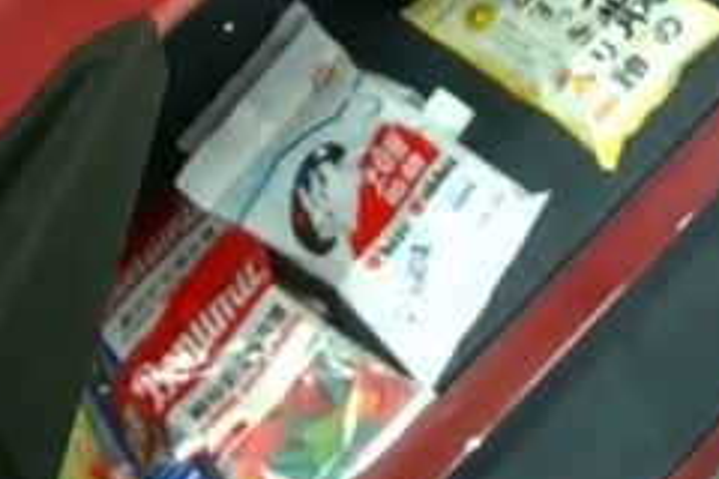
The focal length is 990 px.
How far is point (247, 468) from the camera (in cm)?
59.4
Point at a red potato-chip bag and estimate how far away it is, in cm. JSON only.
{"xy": [274, 396], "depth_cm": 59.9}
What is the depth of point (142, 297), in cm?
67.9
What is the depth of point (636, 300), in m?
0.983
